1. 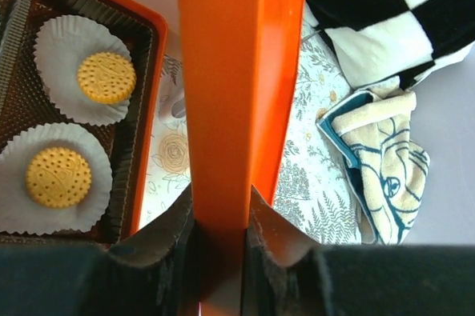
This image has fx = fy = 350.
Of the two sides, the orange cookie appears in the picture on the left.
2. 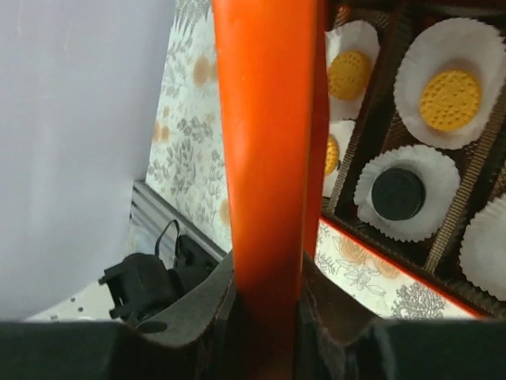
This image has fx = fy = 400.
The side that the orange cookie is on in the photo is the right.
